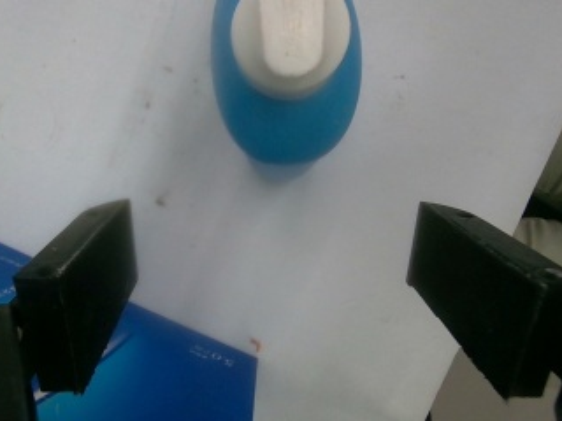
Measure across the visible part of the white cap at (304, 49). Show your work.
Physical size ≈ 3.0 cm
Endpoints: (234, 49), (345, 49)
Size in pixels = 345 - 234 = 111 px
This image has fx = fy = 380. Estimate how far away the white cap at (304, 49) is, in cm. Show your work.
Distance = focal length × physical size / size in pixels = 380 × 3.0 / 111 = 10.3 cm
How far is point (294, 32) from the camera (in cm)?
9.5
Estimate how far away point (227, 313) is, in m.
0.30
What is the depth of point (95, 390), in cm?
19.5
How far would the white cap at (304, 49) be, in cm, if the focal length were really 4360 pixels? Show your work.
Distance = focal length × physical size / size in pixels = 4360 × 3.0 / 111 = 117.8 cm
